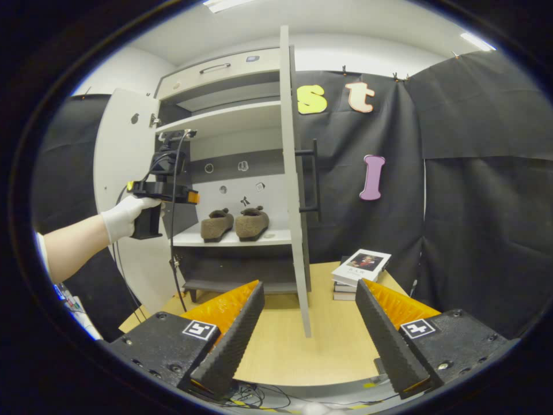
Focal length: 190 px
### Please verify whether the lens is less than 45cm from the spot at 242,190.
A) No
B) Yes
A

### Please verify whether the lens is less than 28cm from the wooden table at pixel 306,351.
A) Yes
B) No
B

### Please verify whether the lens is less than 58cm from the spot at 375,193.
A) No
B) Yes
A

